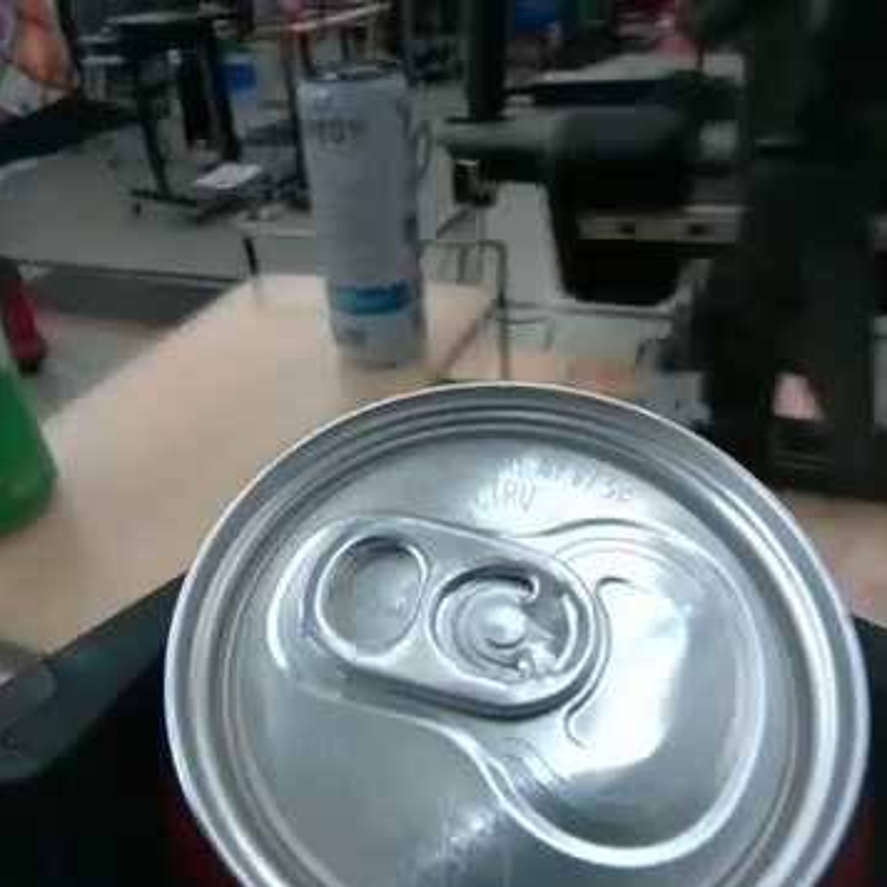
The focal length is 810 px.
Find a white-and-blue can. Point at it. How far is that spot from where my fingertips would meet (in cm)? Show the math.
Where the fingertips would meet: at (478, 597), depth ≈ 11.0 cm
White-and-blue can: at (355, 100), depth ≈ 39.1 cm
Forward = object depth - fingertip depth = 39.1 - 11.0 = 28.1 cm
Right of the fingertips ≈ -3.4 cm
Down from the fingertips ≈ -19.2 cm
Straight-line distance = √(forward² + right² + down²) = √(28.1² + (-3.4)² + (-19.2)²) = 34.2 cm
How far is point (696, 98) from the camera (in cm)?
94.5
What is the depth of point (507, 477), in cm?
7.9
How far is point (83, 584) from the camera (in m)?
0.33
